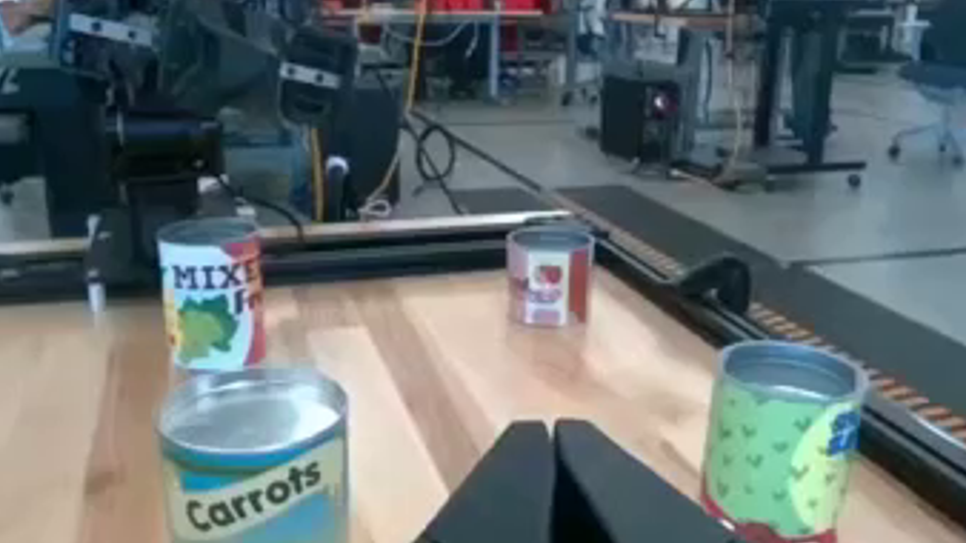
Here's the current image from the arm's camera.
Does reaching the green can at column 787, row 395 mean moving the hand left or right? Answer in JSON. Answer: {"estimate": "right"}
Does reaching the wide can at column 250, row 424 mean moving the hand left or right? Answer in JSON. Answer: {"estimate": "left"}
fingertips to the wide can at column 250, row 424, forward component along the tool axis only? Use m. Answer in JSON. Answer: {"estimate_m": 0.189}
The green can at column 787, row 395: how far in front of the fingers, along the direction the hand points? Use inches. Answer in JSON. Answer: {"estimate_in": 9.6}
